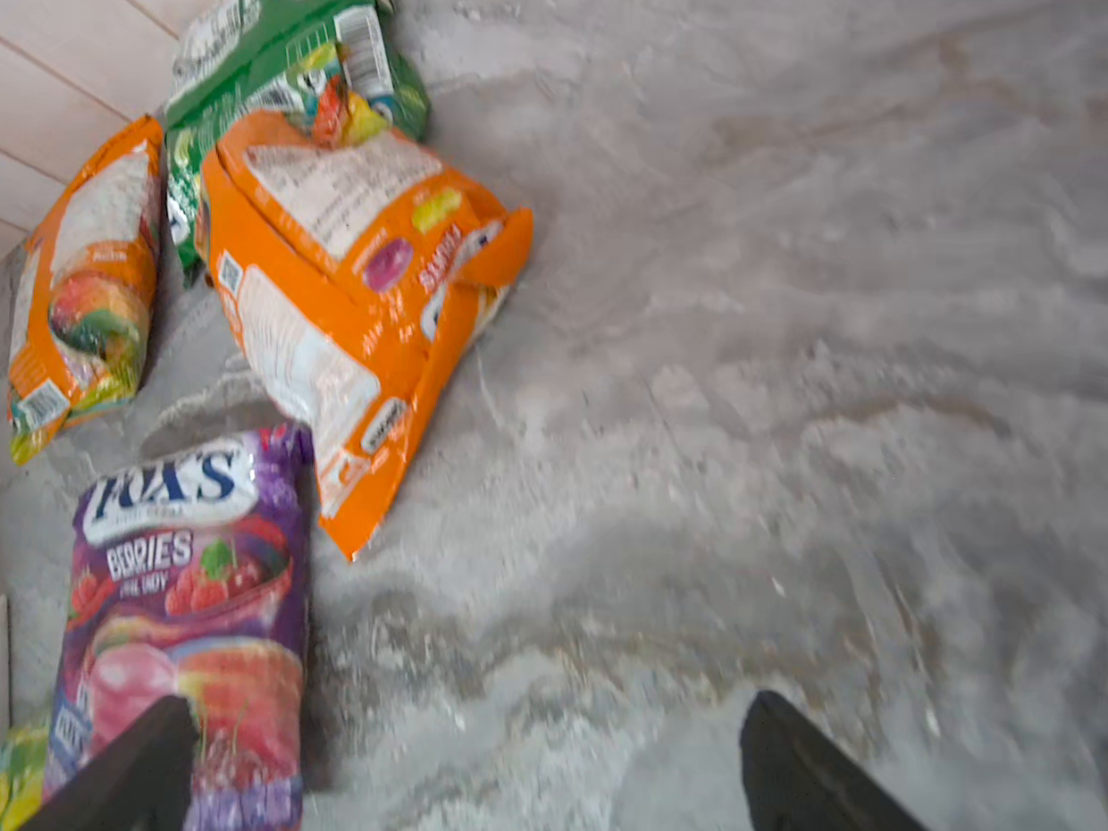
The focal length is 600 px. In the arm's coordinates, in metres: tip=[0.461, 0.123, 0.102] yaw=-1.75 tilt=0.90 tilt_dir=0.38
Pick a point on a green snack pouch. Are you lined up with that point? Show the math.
Green snack pouch: at (302, 13)
Spot straight below the gripper: (648, 661)
Gap right in the image ≈ -0.116 m
Gap up in the image ≈ 0.231 m
Image right, in the arm's axes = (cos(yaw), sin(yaw)) = (cos(-1.75), sin(-1.75)) = (-0.178, -0.984)
Image up, in the arm's axes = (-sin(yaw), cos(yaw)) = (0.984, -0.178)
Move = gap right · image right + gap up · image up = -0.116 · (-0.178, -0.984) + 0.231 · (0.984, -0.178) = (0.248, 0.073) m
Goal = tip + move = (0.461, 0.123) + (0.248, 0.073) = (0.709, 0.196) m
Length of the move = √(0.248² + 0.073²) = 0.259 m
Lined up (within 0.02 m)? 0.259 ≥ 0.02, so no
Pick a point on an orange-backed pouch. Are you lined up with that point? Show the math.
Orange-backed pouch: at (361, 252)
Spot straight below the gripper: (648, 661)
Gap right in the image ≈ -0.066 m
Gap up in the image ≈ 0.111 m
Image right, in the arm's axes = (cos(yaw), sin(yaw)) = (cos(-1.75), sin(-1.75)) = (-0.178, -0.984)
Image up, in the arm's axes = (-sin(yaw), cos(yaw)) = (0.984, -0.178)
Move = gap right · image right + gap up · image up = -0.066 · (-0.178, -0.984) + 0.111 · (0.984, -0.178) = (0.121, 0.045) m
Goal = tip + move = (0.461, 0.123) + (0.121, 0.045) = (0.582, 0.168) m
Length of the move = √(0.121² + 0.045²) = 0.129 m
Lined up (within 0.02 m)? 0.129 ≥ 0.02, so no
